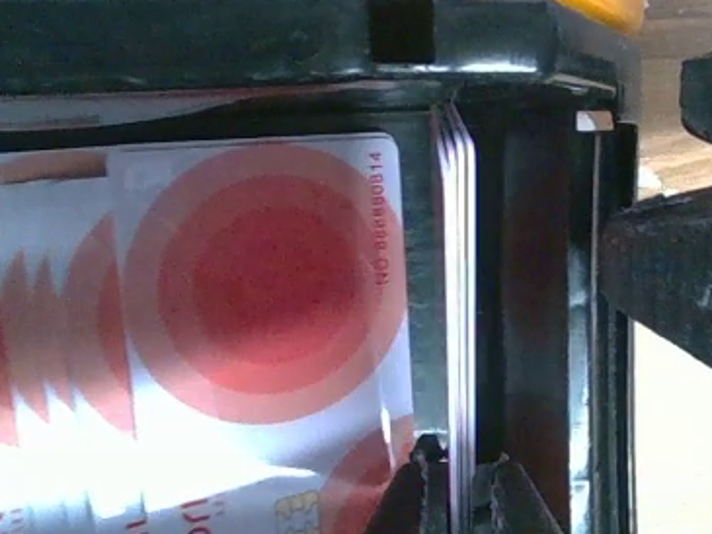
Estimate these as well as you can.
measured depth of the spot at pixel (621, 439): 137 millimeters
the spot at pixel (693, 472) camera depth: 186 millimeters
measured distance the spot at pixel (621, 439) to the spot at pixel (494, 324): 32 millimeters
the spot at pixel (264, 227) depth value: 146 millimeters
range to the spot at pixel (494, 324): 147 millimeters
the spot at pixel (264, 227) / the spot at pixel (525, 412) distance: 60 millimeters
